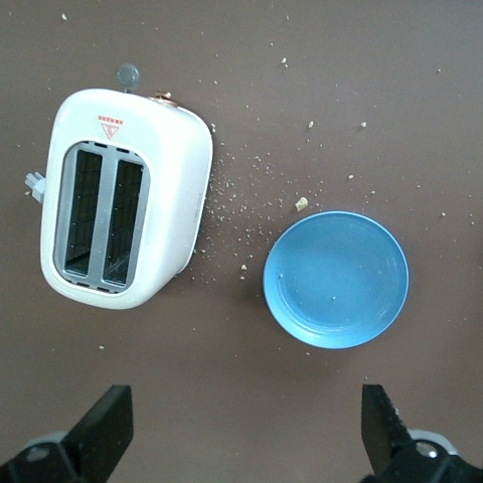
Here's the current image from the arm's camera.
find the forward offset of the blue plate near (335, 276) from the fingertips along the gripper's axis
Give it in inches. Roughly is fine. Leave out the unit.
15
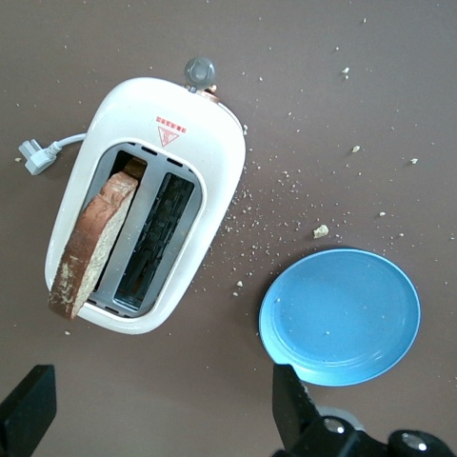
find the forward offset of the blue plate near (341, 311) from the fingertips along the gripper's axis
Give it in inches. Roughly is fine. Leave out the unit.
12
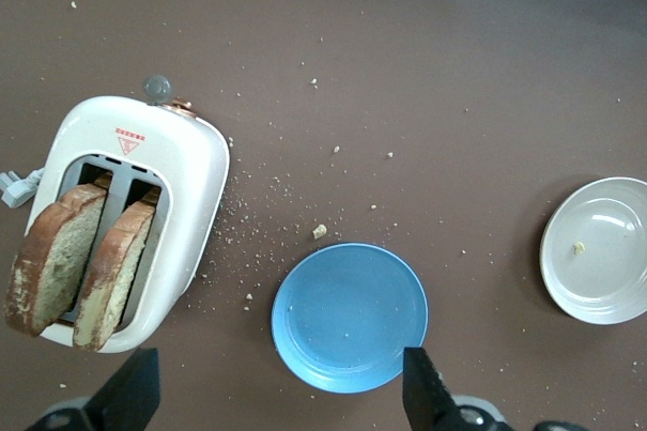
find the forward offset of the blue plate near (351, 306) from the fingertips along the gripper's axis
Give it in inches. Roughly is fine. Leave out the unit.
14
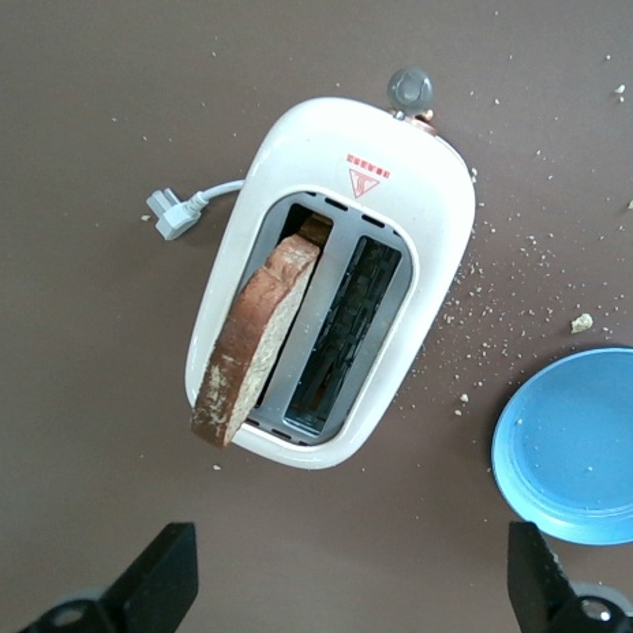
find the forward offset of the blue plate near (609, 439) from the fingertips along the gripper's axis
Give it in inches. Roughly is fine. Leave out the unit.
12
